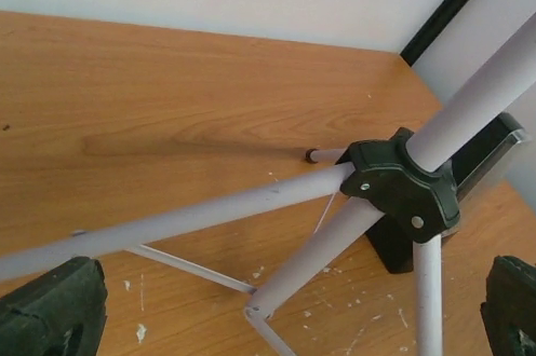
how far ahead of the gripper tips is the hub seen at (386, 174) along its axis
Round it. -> About 10 cm
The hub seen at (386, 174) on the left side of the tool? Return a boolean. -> False
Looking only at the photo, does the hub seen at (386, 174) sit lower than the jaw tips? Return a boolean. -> False
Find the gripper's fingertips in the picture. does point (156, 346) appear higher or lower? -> Lower
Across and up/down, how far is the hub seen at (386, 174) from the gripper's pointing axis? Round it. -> Right 4 cm; down 3 cm
